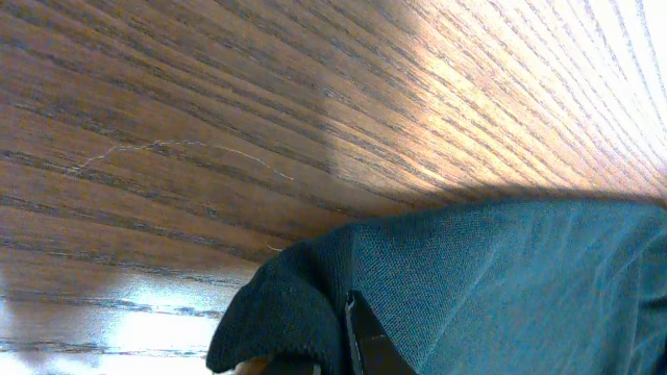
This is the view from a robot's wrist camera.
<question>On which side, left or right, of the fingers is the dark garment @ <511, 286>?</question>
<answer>Right</answer>
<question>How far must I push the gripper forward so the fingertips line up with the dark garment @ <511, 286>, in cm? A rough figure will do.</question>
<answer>6 centimetres</answer>
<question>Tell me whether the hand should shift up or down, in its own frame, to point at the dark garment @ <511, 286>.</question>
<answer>Down</answer>
